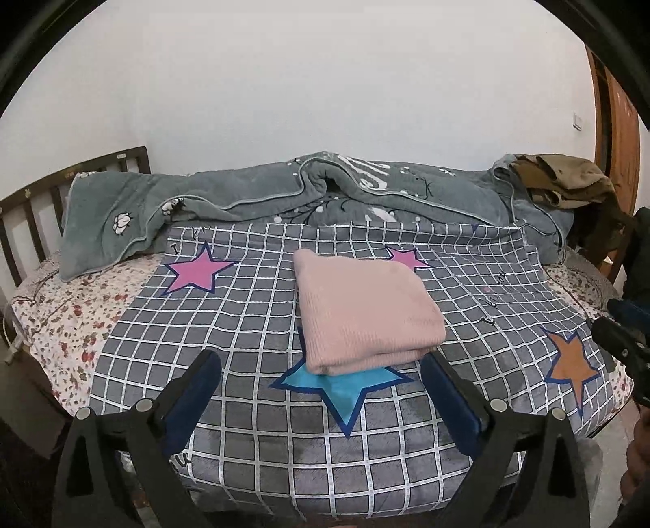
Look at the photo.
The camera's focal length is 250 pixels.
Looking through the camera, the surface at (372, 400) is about 26.9 cm away.
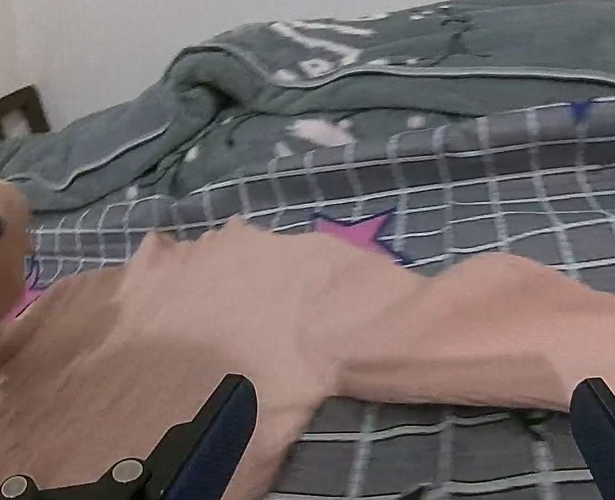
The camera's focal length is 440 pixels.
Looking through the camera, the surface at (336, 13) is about 76.2 cm away.
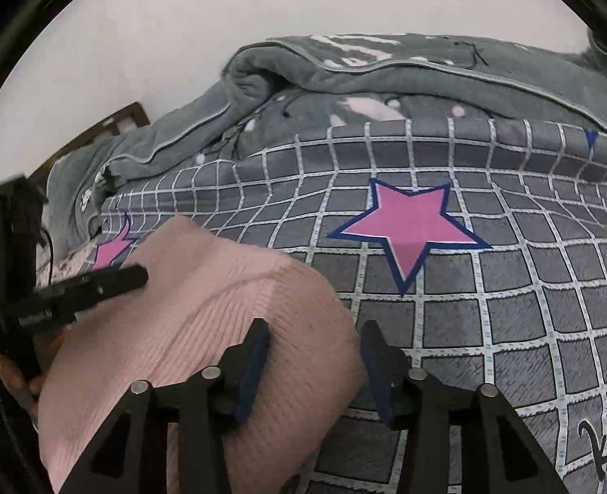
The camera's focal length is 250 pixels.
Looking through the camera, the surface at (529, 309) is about 10.1 cm away.
